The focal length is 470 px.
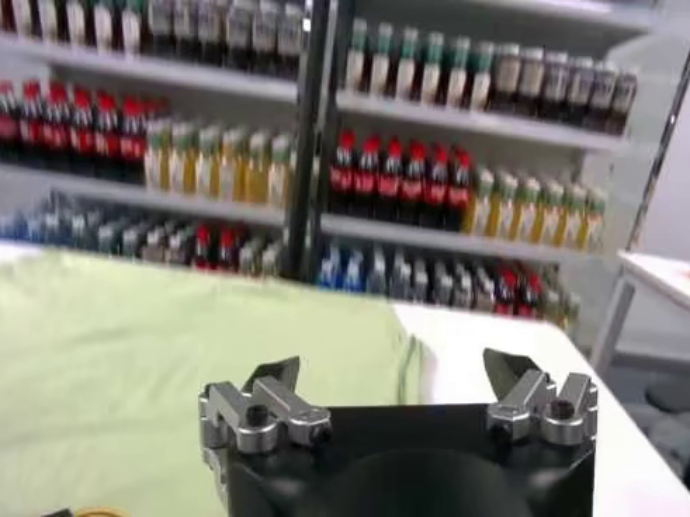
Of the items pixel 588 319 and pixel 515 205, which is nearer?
pixel 515 205

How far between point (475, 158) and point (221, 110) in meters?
0.869

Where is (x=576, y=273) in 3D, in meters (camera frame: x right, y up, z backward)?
(0.827, -0.053, -1.595)

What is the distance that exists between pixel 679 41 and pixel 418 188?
83.7cm

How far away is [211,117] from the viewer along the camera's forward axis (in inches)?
62.53

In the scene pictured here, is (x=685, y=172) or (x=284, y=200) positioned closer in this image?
(x=284, y=200)

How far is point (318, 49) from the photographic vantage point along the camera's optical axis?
121.7cm

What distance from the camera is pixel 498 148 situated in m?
1.556

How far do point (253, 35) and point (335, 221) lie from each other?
560 mm

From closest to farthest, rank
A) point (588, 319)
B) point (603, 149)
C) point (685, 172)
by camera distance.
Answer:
1. point (603, 149)
2. point (588, 319)
3. point (685, 172)

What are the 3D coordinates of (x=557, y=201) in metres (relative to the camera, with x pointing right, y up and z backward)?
(0.666, 0.179, -1.411)

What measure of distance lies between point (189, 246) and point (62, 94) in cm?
58.2

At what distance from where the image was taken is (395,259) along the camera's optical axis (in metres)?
1.481

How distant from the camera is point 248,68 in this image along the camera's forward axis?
4.478 ft

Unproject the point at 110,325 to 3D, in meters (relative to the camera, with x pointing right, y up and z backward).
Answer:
(-0.297, -0.085, -0.616)

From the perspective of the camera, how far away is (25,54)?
133.1 cm

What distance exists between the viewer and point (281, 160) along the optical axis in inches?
56.56

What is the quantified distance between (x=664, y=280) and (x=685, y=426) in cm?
105.7

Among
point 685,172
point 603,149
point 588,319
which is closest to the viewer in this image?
point 603,149

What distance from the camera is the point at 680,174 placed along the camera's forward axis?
6.501 feet

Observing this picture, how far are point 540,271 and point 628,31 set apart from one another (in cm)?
74.2

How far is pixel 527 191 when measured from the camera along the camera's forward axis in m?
1.403
